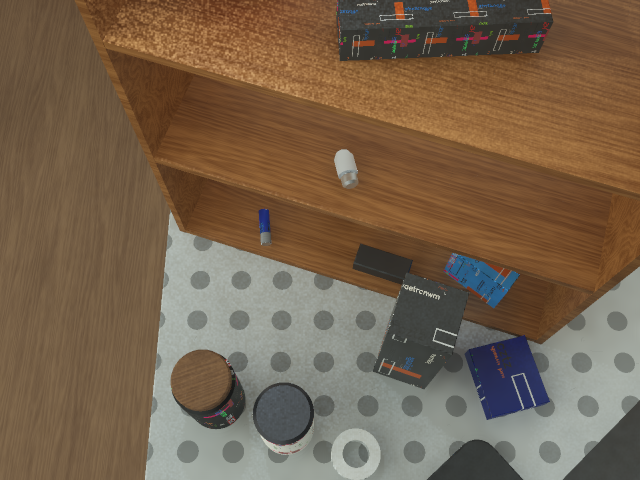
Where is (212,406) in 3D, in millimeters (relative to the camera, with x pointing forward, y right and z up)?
(713, -112, -174)

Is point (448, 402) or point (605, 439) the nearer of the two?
point (605, 439)

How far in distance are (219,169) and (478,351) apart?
392 mm

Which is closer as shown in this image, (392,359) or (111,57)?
(111,57)

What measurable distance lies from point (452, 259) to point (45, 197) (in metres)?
1.511

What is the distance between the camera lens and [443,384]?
34.05 inches

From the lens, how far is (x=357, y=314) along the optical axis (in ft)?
2.950

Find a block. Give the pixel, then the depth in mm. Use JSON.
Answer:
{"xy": [381, 264], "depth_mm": 891}

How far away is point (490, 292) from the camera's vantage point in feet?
2.833

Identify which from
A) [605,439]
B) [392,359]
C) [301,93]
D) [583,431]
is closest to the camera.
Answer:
[301,93]

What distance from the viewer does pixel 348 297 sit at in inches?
35.76

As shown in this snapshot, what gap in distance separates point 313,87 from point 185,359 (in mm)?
337

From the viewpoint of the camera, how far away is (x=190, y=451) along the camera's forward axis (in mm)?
831

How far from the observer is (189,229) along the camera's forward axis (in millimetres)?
934

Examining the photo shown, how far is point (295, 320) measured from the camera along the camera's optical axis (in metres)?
0.896

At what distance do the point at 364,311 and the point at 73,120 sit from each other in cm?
153.5

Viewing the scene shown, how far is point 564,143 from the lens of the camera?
535mm

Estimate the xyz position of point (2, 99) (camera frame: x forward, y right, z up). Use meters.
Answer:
(2.139, -0.996, 0.441)
